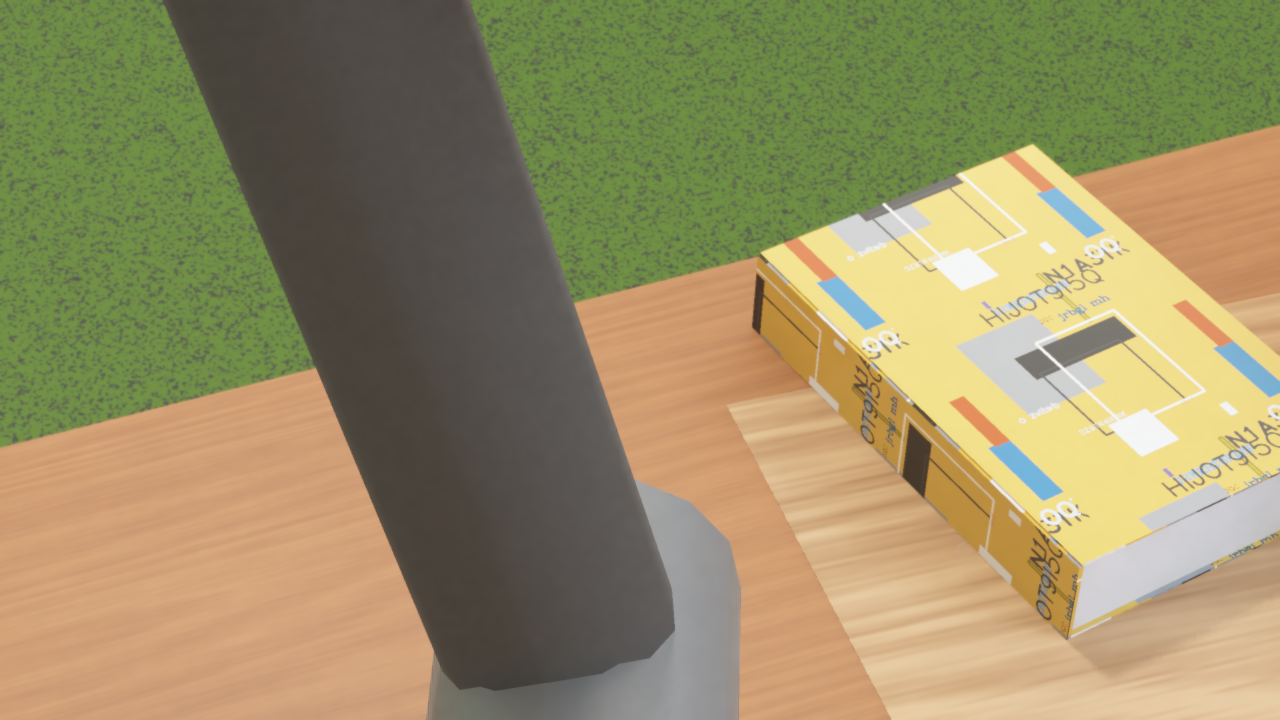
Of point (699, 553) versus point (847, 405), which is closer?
point (699, 553)

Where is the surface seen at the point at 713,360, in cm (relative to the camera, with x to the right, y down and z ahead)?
(2.6, 0.0, 118.5)

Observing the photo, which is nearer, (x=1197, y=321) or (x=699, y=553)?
(x=699, y=553)

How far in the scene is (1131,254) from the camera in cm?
118.4

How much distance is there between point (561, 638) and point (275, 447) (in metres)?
0.29

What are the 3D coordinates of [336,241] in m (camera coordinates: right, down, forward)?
(-0.072, -0.028, 0.786)

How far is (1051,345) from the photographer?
3.758ft

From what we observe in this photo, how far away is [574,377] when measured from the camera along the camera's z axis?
0.84 metres

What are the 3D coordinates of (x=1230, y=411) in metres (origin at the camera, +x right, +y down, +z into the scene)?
(0.200, 0.017, 1.124)

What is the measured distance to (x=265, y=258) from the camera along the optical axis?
266.9cm

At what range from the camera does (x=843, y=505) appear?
1132mm

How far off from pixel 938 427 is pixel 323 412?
8.47 inches

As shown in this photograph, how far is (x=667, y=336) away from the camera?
1.19 metres

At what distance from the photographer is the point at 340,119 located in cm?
76.1

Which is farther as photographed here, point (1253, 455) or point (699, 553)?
point (1253, 455)

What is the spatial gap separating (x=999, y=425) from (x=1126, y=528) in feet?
0.20

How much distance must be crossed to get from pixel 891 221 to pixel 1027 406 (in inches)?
4.13

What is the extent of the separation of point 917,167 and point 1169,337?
164.9 centimetres

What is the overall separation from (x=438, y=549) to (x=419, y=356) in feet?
0.23

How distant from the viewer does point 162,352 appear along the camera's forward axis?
8.462 feet

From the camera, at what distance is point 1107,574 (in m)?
1.08
